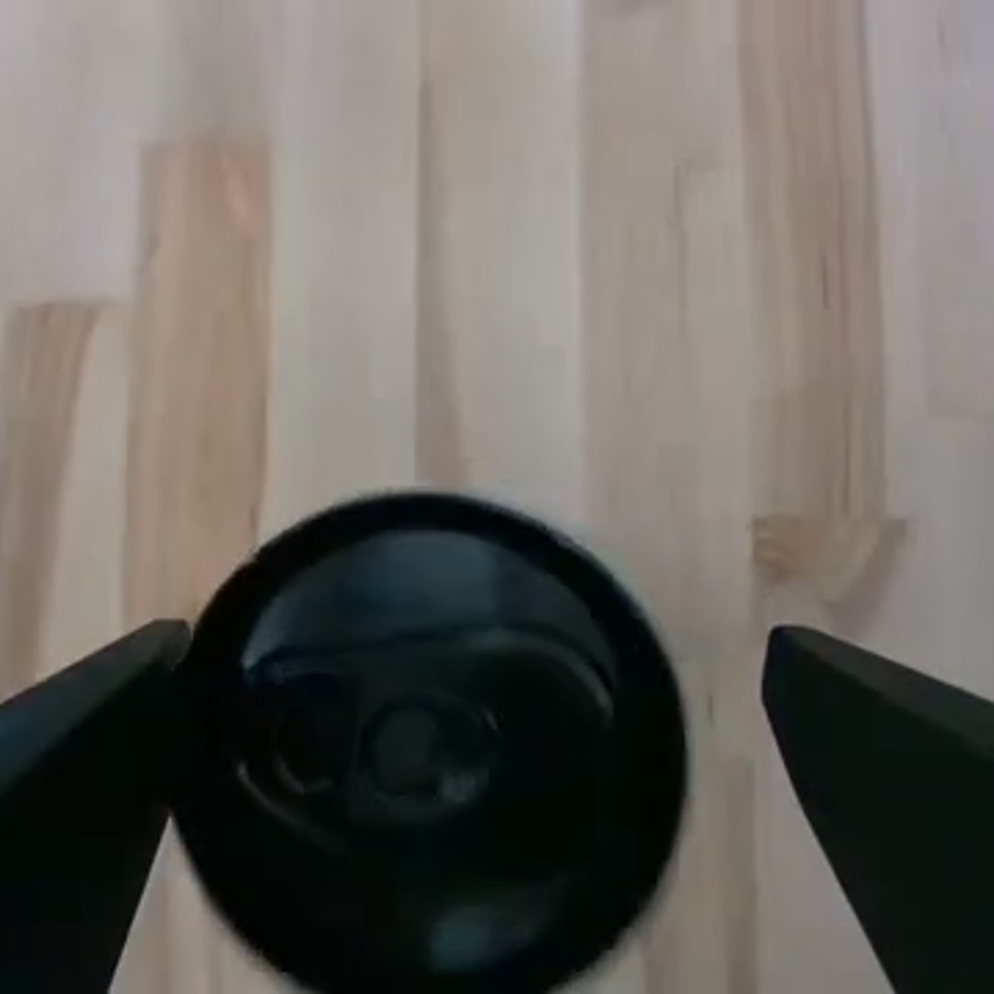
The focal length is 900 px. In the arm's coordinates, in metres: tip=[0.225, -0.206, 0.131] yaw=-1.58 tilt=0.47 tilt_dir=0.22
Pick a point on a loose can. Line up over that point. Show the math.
Loose can: at (434, 746)
Going straight down, the gripper lands at: (482, 661)
Offset right in the image ≈ -0.004 m
Offset up in the image ≈ -0.007 m
Image right, in the arm's axes = (cos(yaw), sin(yaw)) = (cos(-1.58), sin(-1.58)) = (-0.009, -1.000)
Image up, in the arm's axes = (-sin(yaw), cos(yaw)) = (1.000, -0.009)
Move = offset right · image right + offset up · image up = -0.004 · (-0.009, -1.000) + (-0.007) · (1.000, -0.009) = (-0.007, 0.004) m
Target = tip + move = (0.225, -0.206) + (-0.007, 0.004) = (0.218, -0.202) m
Length of the move = √((-0.007)² + 0.004²) = 0.008 m
Lined up before moving (within 0.02 m)? 0.008 < 0.02, so yes
